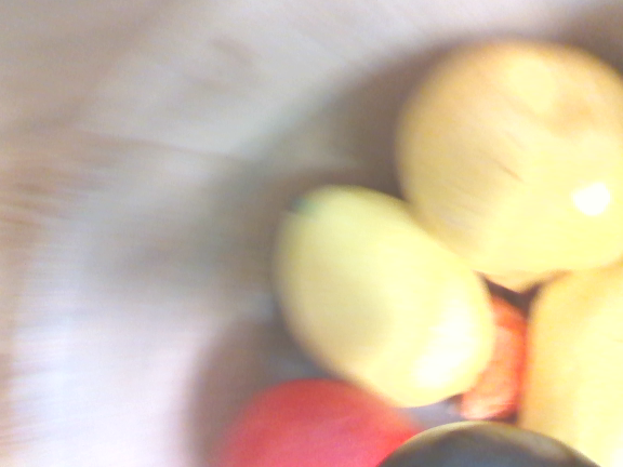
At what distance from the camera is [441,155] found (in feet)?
0.734

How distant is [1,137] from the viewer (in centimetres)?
33.7

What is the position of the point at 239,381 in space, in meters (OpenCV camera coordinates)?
(-0.029, 0.060, 0.270)

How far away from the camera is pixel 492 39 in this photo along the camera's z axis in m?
0.225

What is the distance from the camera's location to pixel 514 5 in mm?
223

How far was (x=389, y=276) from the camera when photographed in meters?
0.235

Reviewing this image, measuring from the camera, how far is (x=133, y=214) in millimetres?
235

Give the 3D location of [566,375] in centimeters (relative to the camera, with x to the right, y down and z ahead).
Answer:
(9.3, 5.2, 24.1)

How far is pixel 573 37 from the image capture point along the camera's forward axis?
22.8 centimetres

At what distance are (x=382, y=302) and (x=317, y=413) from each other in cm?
4.7

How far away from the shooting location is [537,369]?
0.253 metres

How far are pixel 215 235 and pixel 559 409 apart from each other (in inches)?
5.58

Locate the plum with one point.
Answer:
[492, 461]
